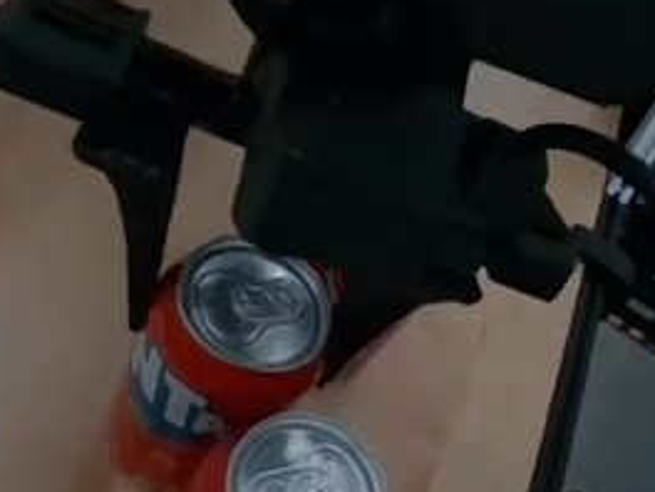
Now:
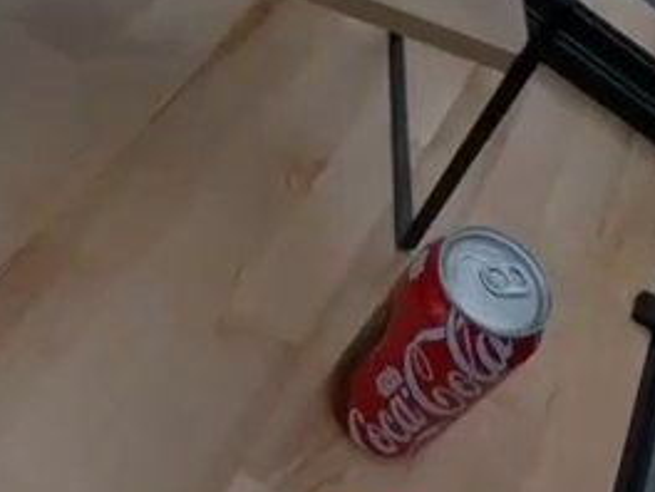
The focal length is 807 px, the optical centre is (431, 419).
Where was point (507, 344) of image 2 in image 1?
hidden
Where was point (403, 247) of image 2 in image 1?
hidden
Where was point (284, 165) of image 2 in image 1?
hidden
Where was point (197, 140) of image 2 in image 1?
hidden
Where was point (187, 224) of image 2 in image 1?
hidden
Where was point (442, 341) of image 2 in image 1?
hidden
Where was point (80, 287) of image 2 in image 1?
out of view
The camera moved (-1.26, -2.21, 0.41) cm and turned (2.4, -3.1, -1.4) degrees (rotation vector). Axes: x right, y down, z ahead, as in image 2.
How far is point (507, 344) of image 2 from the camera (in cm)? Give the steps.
In image 1: hidden, so can't triangulate
Depth by eye ≈ 32.7 cm
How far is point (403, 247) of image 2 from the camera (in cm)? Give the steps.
In image 1: hidden, so can't triangulate
Depth by eye ≈ 48.5 cm
